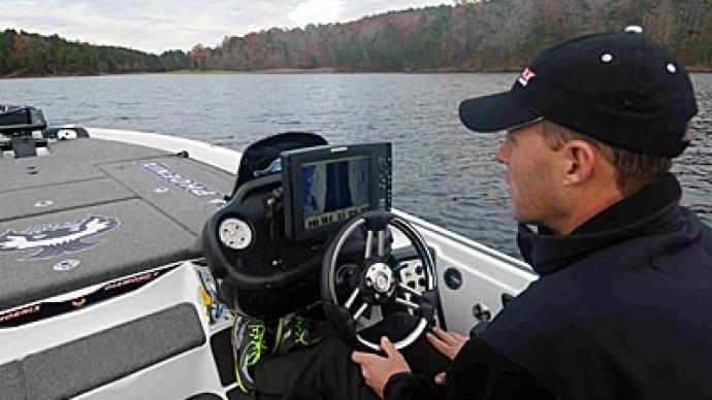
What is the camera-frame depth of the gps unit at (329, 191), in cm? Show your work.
Edges: (282, 191), (391, 191)
True span across the view ≈ 29.0 cm
Apparent span = 391 - 282 = 109 px
Focal length ≈ 540 px
Distance = focal length · true span / apparent span = 540 · 29.0 / 109 = 143.7 cm
